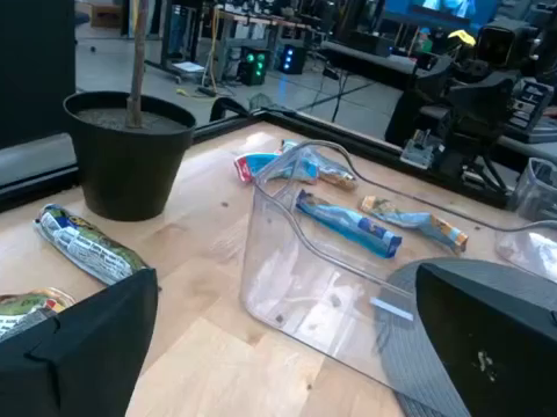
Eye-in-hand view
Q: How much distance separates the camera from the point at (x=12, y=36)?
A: around 189.1 cm
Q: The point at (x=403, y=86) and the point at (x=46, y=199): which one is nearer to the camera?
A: the point at (x=46, y=199)
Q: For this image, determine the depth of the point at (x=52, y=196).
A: around 37.4 cm
